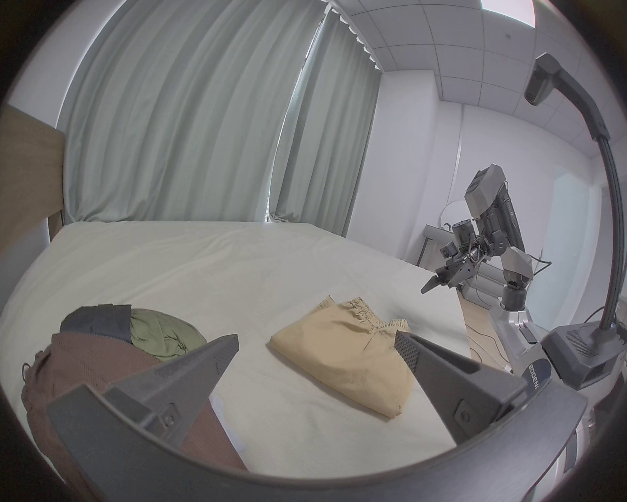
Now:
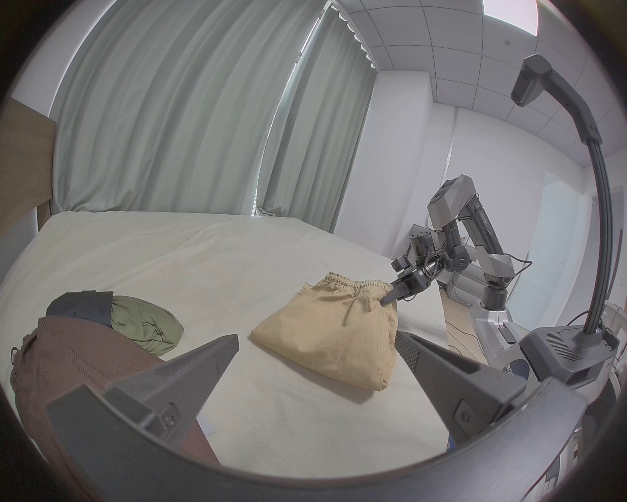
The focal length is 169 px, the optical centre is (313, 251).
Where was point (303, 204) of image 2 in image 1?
[316, 209]
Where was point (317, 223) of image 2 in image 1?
[330, 227]
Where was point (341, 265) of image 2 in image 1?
[358, 270]
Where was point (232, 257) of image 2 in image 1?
[250, 265]
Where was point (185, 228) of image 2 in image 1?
[200, 237]
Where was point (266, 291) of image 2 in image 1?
[287, 299]
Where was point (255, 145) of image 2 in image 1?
[266, 152]
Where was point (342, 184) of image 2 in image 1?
[353, 187]
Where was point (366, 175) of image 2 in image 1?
[377, 176]
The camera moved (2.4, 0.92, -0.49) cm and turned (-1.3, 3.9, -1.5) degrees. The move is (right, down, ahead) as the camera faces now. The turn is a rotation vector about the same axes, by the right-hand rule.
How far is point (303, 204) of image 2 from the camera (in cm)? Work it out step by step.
In image 1: (316, 209)
Lens distortion: small
With the camera's turn undone = (316, 209) rotated by (1.3, -3.9, 1.5) degrees = (306, 205)
Parallax in x = 306 - 303 = 3 px, too small to triangulate
Depth ≈ 187.8 cm
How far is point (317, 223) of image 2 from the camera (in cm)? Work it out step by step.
In image 1: (330, 227)
Lens distortion: small
With the camera's turn undone = (330, 227) rotated by (1.3, -3.9, 1.5) degrees = (319, 223)
Parallax in x = 319 - 317 = 2 px, too small to triangulate
Depth ≈ 214.0 cm
